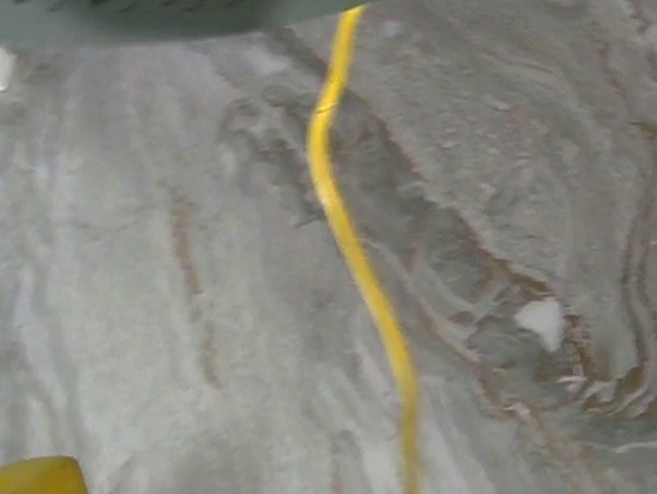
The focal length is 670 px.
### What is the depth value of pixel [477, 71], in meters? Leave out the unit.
0.318

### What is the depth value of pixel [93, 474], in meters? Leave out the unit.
0.363

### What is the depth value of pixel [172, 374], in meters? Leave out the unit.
0.357

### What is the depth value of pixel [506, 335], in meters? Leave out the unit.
0.271

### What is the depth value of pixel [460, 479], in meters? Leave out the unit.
0.263

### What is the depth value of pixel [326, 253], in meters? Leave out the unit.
0.330

